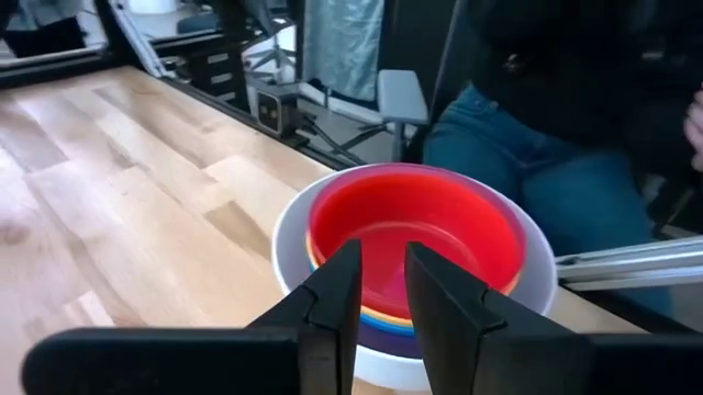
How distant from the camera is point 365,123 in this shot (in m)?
2.218

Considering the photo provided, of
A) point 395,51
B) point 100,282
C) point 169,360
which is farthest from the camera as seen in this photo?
point 395,51

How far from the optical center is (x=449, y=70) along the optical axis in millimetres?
755

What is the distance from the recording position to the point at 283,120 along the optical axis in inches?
16.21

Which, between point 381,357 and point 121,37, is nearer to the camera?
point 381,357

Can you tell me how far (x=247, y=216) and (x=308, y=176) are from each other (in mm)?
81

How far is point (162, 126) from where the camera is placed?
456 millimetres

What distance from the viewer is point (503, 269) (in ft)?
0.647

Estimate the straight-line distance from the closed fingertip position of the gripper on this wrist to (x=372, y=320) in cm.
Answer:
6.7

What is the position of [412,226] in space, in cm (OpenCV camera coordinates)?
(4.2, 1.8, 25.7)

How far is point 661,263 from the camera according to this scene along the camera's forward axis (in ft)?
0.723

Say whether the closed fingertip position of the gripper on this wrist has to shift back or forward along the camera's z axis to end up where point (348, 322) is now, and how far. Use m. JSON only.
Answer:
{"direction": "back", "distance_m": 0.045}

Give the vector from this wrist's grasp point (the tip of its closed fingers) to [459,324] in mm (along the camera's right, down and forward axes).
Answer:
(10, 4, -43)

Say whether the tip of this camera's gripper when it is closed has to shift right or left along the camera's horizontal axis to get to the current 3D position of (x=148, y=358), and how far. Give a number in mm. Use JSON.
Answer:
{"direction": "left", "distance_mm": 30}

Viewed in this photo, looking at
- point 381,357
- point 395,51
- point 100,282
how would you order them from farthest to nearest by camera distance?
point 395,51 > point 100,282 > point 381,357

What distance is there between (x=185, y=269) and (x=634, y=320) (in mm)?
327

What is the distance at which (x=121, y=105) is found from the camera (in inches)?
20.01

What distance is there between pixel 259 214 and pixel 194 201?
0.067 metres

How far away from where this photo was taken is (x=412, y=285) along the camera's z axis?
0.095 metres

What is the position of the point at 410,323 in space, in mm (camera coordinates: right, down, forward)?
(25, 56, 161)

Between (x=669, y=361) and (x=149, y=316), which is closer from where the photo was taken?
(x=669, y=361)

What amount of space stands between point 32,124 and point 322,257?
0.498 meters

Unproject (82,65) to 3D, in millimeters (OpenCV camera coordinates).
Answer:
(-472, -237, 612)

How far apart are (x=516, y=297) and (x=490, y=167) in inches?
21.61

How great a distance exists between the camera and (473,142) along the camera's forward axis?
71.3 cm

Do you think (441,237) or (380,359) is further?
(441,237)

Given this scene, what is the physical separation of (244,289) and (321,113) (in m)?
2.198
